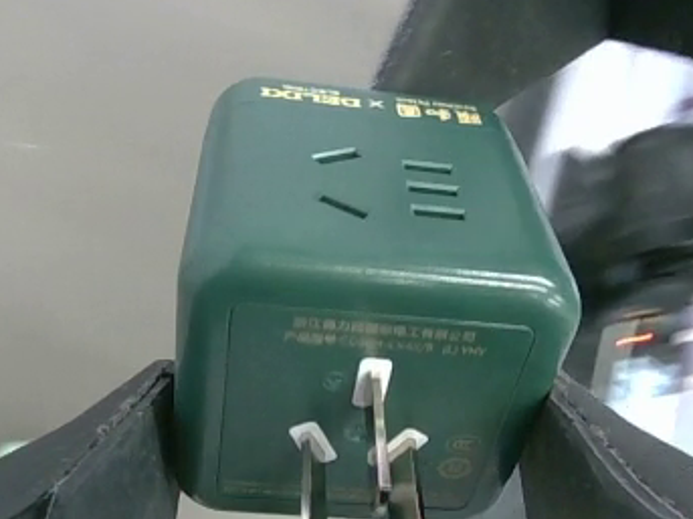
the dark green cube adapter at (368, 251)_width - 5.4cm
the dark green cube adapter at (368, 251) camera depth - 10.5cm
